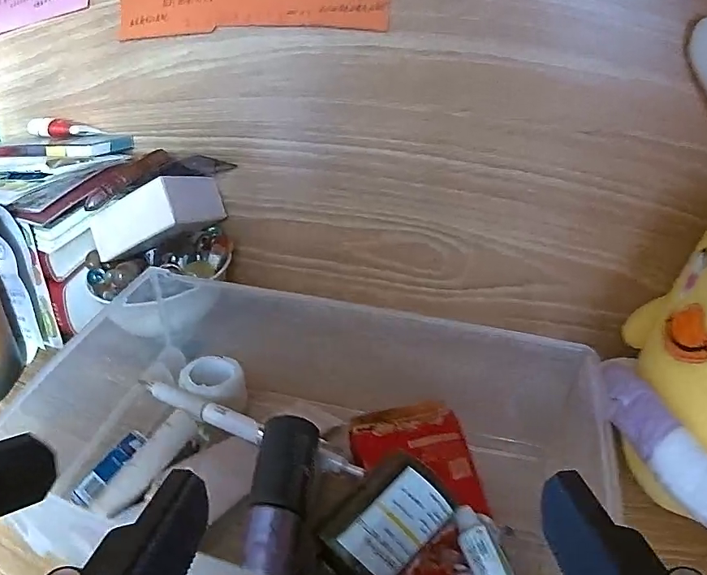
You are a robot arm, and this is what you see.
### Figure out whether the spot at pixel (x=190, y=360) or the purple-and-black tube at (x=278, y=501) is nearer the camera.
the purple-and-black tube at (x=278, y=501)

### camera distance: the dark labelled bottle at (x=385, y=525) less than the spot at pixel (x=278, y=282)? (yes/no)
yes

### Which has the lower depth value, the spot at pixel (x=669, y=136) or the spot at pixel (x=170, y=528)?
the spot at pixel (x=170, y=528)

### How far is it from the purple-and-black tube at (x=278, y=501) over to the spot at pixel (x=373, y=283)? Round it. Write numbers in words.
twenty centimetres

